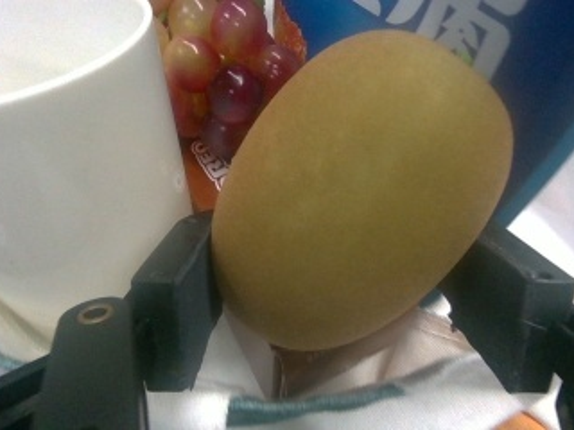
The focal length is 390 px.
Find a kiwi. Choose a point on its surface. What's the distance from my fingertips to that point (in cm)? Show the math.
Where the fingertips would meet: at (327, 244), depth ≈ 11.2 cm
Kiwi: at (363, 189), depth ≈ 6.3 cm
Forward = object depth - fingertip depth = 6.3 - 11.2 = -4.9 cm
Right of the fingertips ≈ 0.2 cm
Down from the fingertips ≈ -1.3 cm
Straight-line distance = √(forward² + right² + down²) = √((-4.9)² + 0.2² + (-1.3)²) = 5.1 cm
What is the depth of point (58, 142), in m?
0.075
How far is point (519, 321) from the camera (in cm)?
7.1
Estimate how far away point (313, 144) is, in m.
0.064
